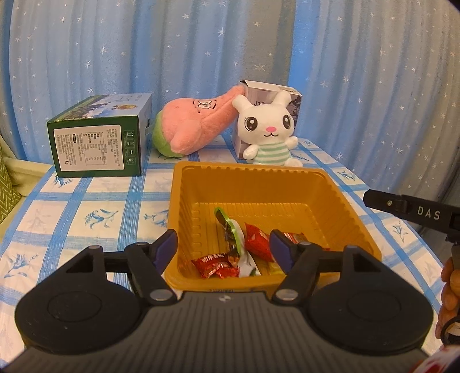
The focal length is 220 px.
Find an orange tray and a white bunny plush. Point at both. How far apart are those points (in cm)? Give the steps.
Orange tray: at (283, 198), depth: about 39.0 cm
White bunny plush: at (266, 126), depth: about 41.9 cm
Gap in the image plane: about 14.6 cm
Depth gap = 41.9 - 39.0 = 2.9 cm
Distance = sqrt(gap in the image plane^2 + depth gap^2) = sqrt(14.6^2 + 2.9^2) = 14.9 cm
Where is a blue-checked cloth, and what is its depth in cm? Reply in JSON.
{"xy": [66, 215], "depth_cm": 29.3}
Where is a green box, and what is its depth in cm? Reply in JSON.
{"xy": [98, 137], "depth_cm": 35.8}
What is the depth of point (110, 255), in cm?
8.4
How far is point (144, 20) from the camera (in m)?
0.556
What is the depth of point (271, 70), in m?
0.597
